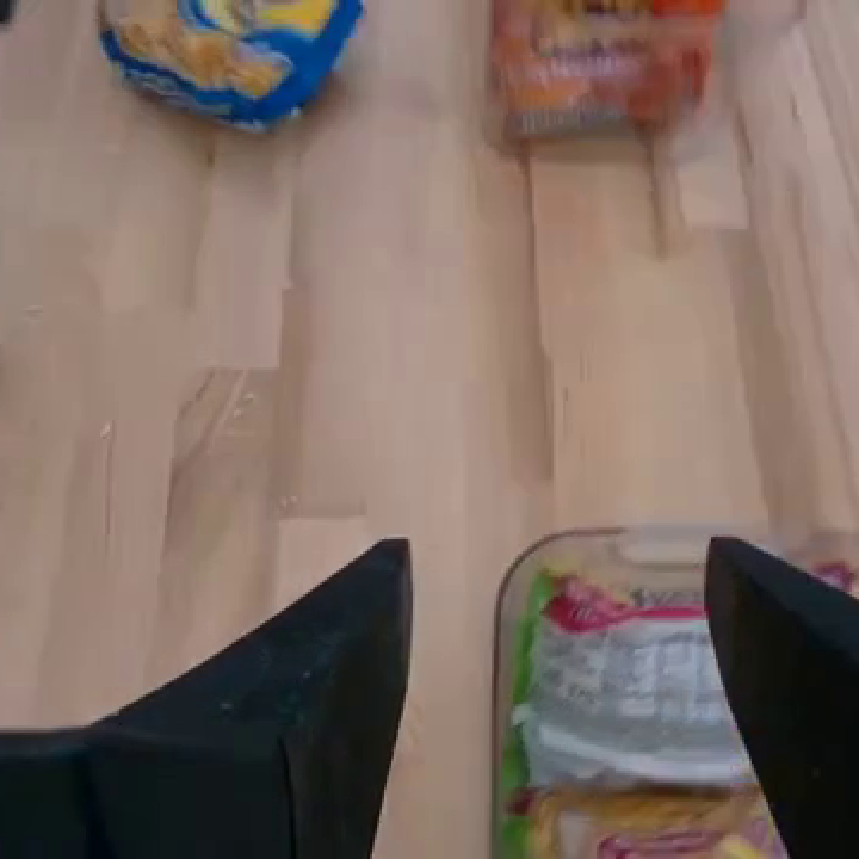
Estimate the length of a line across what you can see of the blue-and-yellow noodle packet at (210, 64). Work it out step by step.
True size ≈ 12.3 cm
Opposite edges: (115, 64), (335, 64)
Size in pixels = 335 − 115 = 220 px
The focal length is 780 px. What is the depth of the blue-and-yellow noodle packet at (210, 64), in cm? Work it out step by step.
Depth = focal length × true size / size in pixels = 780 × 12.3 / 220 = 43.6 cm
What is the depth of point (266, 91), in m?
0.44
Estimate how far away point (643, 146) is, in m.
0.49
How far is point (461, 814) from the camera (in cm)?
33.1
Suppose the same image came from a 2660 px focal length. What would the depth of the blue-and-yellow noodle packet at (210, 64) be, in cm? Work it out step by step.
Depth = focal length × true size / size in pixels = 2660 × 12.3 / 220 = 148.7 cm
